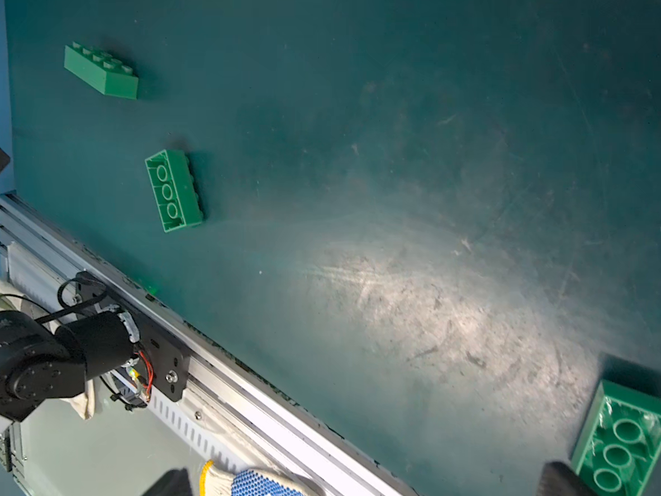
How far left or right should I steer the arm to line up with the dark green lego at <629, 421> in centimetres?

15.3 centimeters to the right

How far must the end effector move forward until its tips are level with the dark green lego at <629, 421> in centimetres?

8.5 centimeters

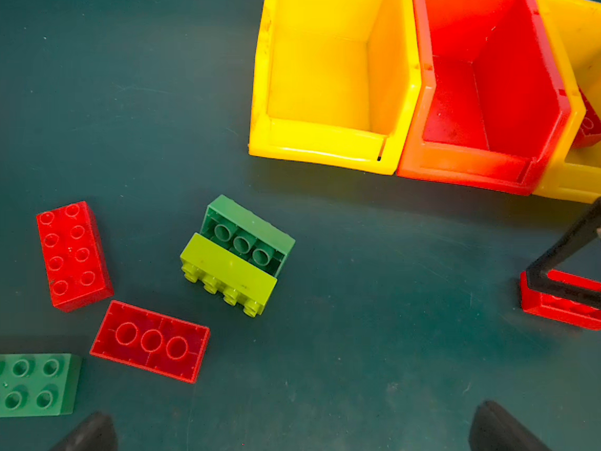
How far left or right should I steer the arm to line up with the yellow bin at <338, 73> in centimetres?

5.4 centimeters to the right

How far must the end effector move forward until its tips are level with the brick at <69, 232> in centimetres?

14.7 centimeters

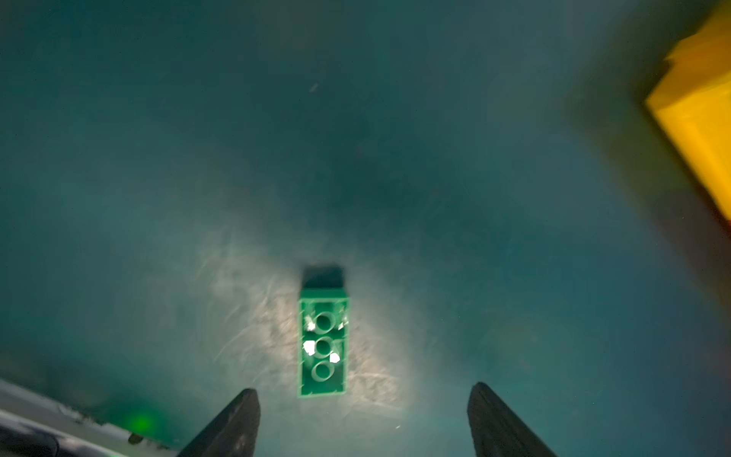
How far left or right should I steer the arm to line up with the dark green lego at <323, 303> in centimetres?

2.2 centimeters to the left

How far must the end effector move forward until its tips are level with the dark green lego at <323, 303> in centimetres?

6.7 centimeters

